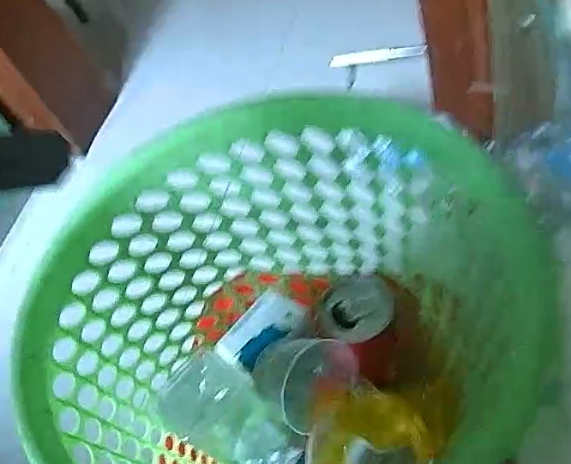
For this image, is the spot at (99, 250) less than 0.43m away from the camera?

yes

Now find how far the spot at (99, 250) is from the spot at (13, 430). I need it in m.

approximately 0.954m

Is the spot at (13, 430) nearer to the camera than the spot at (403, 1), or the other way round?

the spot at (13, 430)

So how far is the spot at (403, 1) from the spot at (98, 225)? I need it in m.

approximately 1.690m

From the spot at (150, 31), how far is the spot at (230, 328)? I need it in m.

approximately 1.902m

is the spot at (563, 278) further away than 0.5m from cam

no

Which is farther from the spot the photo was taken from, the spot at (150, 31) or the spot at (230, 328)?

the spot at (150, 31)

I'd like the distance from the camera to the spot at (98, 225). I need it in m.

approximately 0.304m

